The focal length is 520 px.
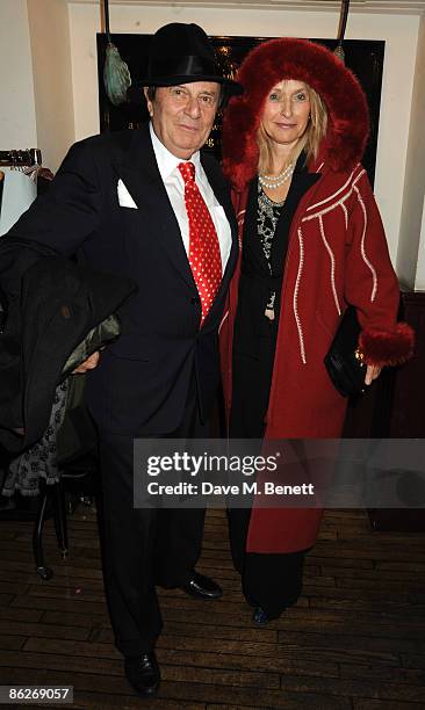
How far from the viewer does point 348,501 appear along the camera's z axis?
2.92 metres

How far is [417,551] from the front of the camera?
252cm

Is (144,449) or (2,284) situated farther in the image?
(144,449)

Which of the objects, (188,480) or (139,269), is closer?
(139,269)

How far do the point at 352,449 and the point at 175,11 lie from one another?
8.55 ft

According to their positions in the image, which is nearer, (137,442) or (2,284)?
(2,284)

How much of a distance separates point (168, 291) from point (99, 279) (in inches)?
9.3

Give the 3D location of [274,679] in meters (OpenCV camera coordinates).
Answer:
(0.22, 1.14, 1.82)

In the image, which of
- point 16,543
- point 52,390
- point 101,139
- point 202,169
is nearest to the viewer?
point 52,390

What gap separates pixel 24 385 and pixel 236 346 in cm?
84

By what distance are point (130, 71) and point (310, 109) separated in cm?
144

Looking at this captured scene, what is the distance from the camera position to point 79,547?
8.23ft

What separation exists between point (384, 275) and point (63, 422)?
1.27 m

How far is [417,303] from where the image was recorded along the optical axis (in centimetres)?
246

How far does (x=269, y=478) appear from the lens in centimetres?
192

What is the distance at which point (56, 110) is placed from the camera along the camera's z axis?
8.40 ft

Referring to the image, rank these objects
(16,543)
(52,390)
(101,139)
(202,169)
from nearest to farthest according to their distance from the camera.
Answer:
(52,390), (101,139), (202,169), (16,543)

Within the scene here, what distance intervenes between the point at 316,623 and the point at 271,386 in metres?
1.01

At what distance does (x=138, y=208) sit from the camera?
145 centimetres

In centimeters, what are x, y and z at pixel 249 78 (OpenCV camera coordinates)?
(11, -86, 162)

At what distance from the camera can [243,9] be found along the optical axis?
8.76 ft

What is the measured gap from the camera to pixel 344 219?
1.66 meters

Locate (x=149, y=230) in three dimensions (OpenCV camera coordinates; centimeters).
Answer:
(-18, -35, 146)
